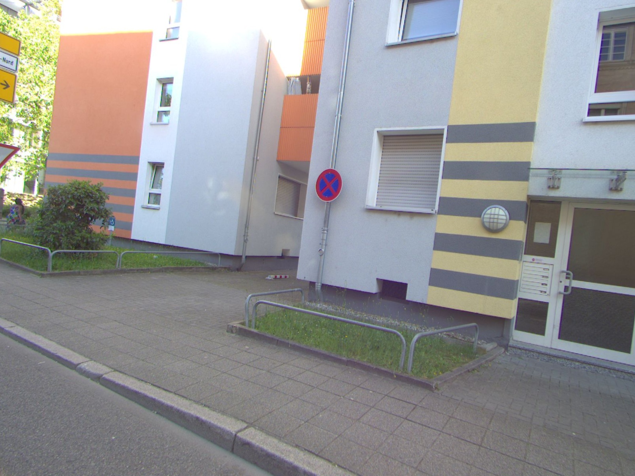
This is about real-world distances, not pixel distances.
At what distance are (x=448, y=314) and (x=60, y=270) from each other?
310 inches

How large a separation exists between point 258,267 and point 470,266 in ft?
28.2

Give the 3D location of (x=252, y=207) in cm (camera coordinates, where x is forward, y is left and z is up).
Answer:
(1248, 204, 92)

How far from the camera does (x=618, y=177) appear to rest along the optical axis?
5060 mm

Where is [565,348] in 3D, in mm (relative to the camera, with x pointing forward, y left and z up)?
(5566, -3634, -1557)

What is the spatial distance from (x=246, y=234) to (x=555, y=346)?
879 centimetres

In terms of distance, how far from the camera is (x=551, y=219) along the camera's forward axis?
5.73 metres

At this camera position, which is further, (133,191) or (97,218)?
(133,191)

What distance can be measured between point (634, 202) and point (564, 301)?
1.56 metres

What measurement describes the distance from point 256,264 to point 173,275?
3695mm

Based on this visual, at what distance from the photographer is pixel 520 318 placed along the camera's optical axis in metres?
5.90

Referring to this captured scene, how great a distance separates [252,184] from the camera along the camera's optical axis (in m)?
12.1

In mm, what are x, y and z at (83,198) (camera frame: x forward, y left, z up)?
(9385, 5443, 895)

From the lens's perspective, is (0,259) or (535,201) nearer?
(535,201)

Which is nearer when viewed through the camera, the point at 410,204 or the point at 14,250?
the point at 410,204

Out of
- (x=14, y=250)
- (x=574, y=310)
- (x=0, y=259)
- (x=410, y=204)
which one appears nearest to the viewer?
(x=574, y=310)

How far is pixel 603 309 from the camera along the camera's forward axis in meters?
5.31

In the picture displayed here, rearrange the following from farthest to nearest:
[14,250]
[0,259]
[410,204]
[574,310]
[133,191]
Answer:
[133,191] > [14,250] > [0,259] > [410,204] > [574,310]

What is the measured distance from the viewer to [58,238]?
9.47 meters

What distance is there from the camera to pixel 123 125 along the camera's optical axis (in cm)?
1453

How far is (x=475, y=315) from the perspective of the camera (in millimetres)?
5968

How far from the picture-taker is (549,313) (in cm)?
565

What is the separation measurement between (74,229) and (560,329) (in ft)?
33.6
